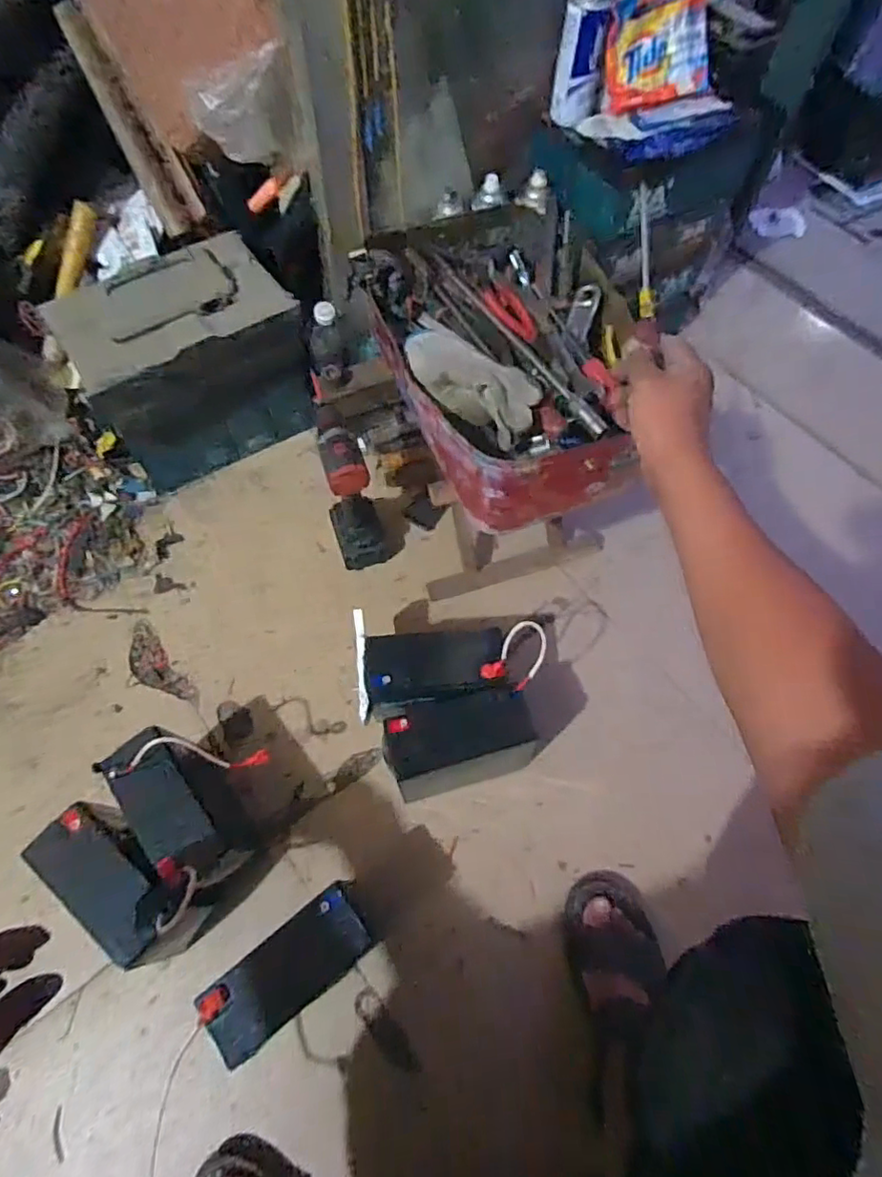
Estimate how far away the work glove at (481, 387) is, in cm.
62.3
